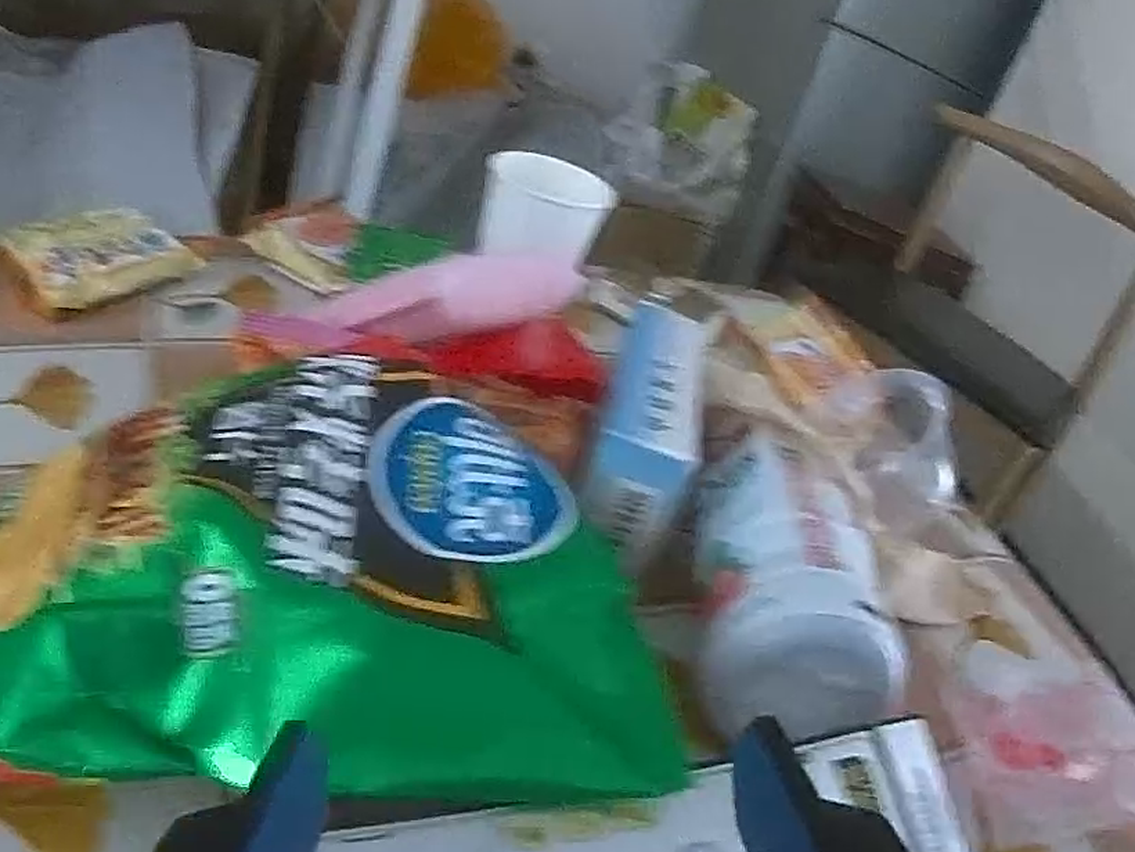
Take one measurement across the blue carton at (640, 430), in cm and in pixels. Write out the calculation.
Real size ≈ 3.5 cm
Opposite edges: (597, 417), (700, 449)
Size in pixels = √((700 - 597)² + (449 - 417)²) = 108 px
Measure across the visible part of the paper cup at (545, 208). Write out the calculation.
Real size ≈ 7.0 cm
Opposite edges: (482, 198), (606, 219)
Size in pixels = √((606 - 482)² + (219 - 198)²) = 126 px
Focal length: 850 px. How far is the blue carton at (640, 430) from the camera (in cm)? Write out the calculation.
Depth = focal length × real size / size in pixels = 850 × 3.5 / 108 = 27.5 cm
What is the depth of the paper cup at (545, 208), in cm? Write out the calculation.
Depth = focal length × real size / size in pixels = 850 × 7.0 / 126 = 47.2 cm
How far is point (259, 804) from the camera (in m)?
0.091
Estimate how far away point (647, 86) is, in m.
2.028
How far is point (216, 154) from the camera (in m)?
1.293
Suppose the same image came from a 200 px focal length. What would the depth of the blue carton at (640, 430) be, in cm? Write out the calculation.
Depth = focal length × real size / size in pixels = 200 × 3.5 / 108 = 6.5 cm
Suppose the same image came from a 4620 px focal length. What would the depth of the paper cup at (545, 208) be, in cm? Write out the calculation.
Depth = focal length × real size / size in pixels = 4620 × 7.0 / 126 = 256.7 cm
